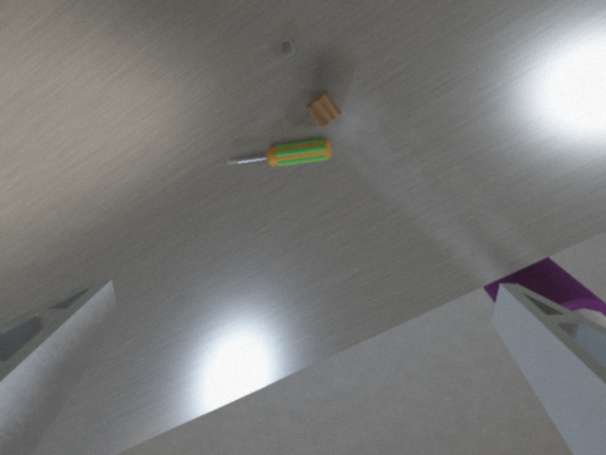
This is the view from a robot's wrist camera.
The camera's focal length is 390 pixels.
Input: Figure out whether the point at 326,55 lies left or right of the hand.
Output: Right.
Input: For the screwdriver at 294,154, what's the left/right correction for the gripper, in centimetres?
Output: 1.1 cm to the left.
Input: Tell me how much farther the gripper must advance to line up with the cube at 324,109. In centimetres, please.
Output: 26.2 cm.
